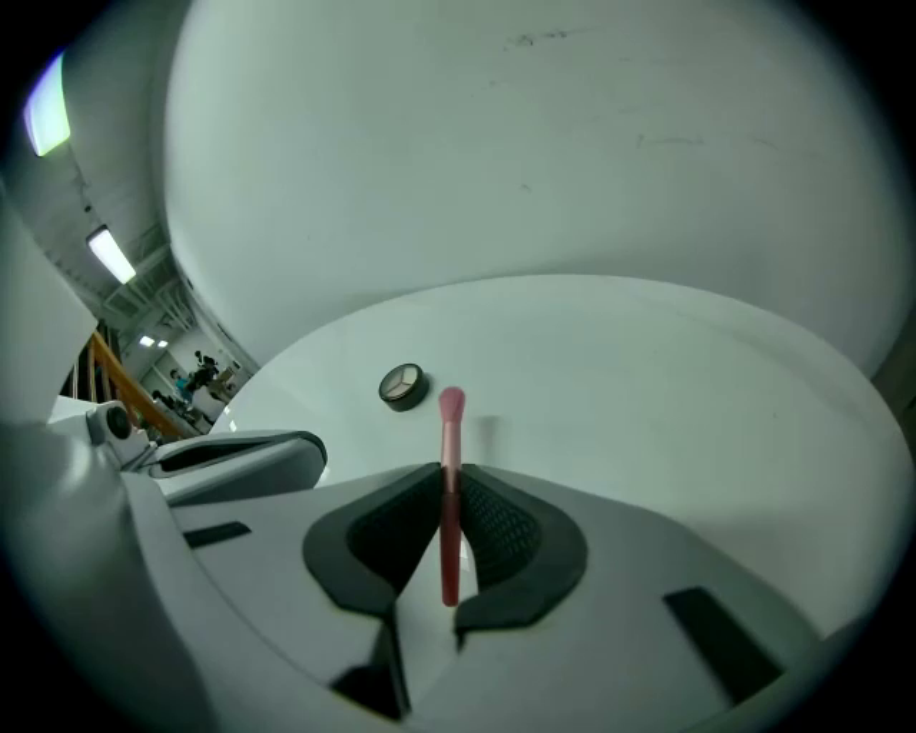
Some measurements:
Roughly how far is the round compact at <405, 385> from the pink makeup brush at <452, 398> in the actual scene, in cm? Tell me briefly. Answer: roughly 7.7 centimetres
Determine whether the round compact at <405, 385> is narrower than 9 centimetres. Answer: yes
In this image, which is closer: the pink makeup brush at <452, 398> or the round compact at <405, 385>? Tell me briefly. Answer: The pink makeup brush is the nearer one.
